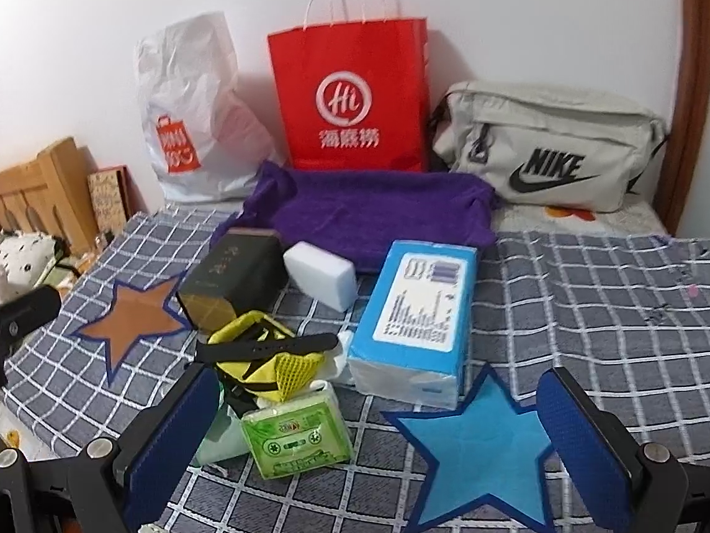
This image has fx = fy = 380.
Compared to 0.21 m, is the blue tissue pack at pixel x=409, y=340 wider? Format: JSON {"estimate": false}
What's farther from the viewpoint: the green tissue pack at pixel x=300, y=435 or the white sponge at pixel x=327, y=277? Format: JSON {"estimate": "white sponge"}
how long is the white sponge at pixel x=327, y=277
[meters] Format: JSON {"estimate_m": 0.090}
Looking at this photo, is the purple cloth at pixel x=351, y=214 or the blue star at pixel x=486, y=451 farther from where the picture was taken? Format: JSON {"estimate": "purple cloth"}
